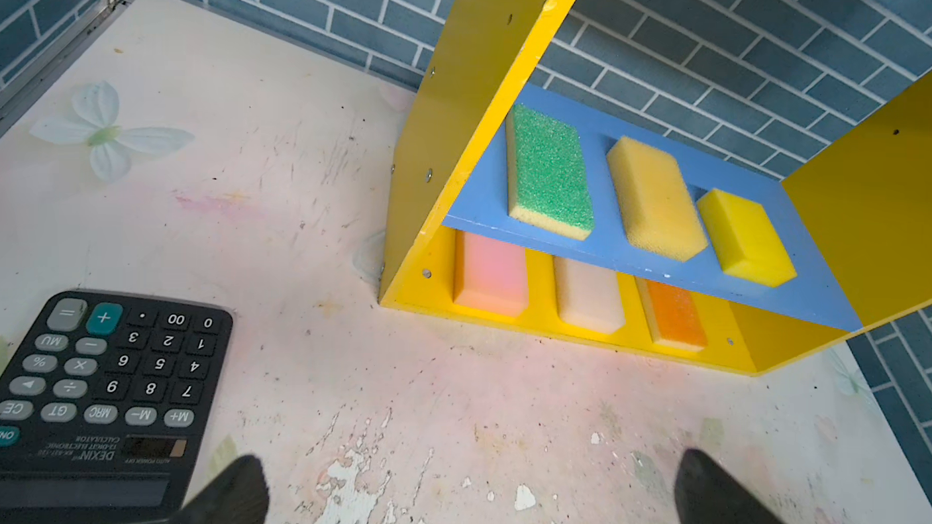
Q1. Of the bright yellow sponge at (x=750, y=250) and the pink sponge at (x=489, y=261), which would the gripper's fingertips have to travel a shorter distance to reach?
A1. The pink sponge.

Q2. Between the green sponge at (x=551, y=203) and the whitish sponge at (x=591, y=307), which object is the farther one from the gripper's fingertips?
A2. The whitish sponge.

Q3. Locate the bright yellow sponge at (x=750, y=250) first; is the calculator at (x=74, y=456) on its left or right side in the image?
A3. Left.

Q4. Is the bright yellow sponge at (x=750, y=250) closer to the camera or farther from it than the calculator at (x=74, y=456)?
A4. Farther.

